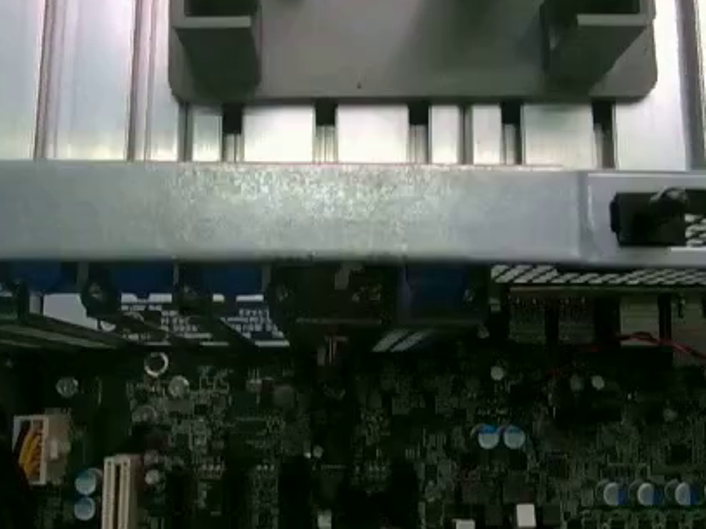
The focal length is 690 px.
(1) Quick one: depth of pixel <505, 401>? No need to be exact.
Solution: 0.25 meters.
(2) Quick one: how much further out is pixel <124, 451> than pixel <11, 283>? No need to be exact.
Solution: 0.10 meters.
(3) Which one is more distant from the lens: pixel <559, 176> or pixel <33, 431>?
Solution: Pixel <33, 431>.
(4) Range to pixel <339, 58>? No need to be exact.
Solution: 0.30 meters.
(5) Checking: how far is pixel <540, 23> from my camera right now? No need to be exact.
Solution: 0.30 meters.
(6) how far pixel <339, 58> from pixel <33, 431>
No need to be exact.
Solution: 0.19 meters.
